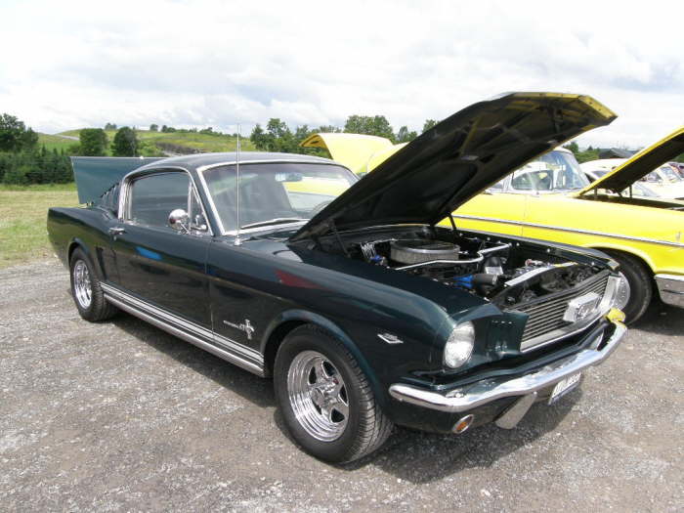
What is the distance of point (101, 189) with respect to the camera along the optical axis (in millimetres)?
10992

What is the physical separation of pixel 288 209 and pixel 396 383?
1.79 metres

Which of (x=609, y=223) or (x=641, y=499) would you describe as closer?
(x=641, y=499)

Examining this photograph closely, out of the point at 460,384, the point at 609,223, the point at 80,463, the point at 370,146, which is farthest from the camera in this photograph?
the point at 370,146

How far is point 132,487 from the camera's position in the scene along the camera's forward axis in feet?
8.24

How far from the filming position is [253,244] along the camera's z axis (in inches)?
122

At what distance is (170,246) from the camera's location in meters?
3.53

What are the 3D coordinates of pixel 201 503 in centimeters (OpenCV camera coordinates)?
(-66, 116, 239)

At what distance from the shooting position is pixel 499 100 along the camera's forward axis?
231 centimetres

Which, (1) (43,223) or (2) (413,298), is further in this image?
(1) (43,223)

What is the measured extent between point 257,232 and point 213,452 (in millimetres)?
1356

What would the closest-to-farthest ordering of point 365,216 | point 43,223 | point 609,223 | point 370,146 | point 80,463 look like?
point 80,463, point 365,216, point 609,223, point 370,146, point 43,223

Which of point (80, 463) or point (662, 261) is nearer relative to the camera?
point (80, 463)

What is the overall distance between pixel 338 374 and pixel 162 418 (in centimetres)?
128

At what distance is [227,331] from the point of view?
318 cm

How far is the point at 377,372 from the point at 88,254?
3.47 m

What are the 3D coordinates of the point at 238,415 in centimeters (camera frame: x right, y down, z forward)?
(-64, 99, 319)

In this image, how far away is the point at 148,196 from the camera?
13.8ft

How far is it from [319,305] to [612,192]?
4588 mm

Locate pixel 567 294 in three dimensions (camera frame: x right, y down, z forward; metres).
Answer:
(1.23, 0.21, 2.80)

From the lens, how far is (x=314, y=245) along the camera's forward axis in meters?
3.08

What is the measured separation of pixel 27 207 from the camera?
16.0 meters

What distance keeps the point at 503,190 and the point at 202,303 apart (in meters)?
3.91
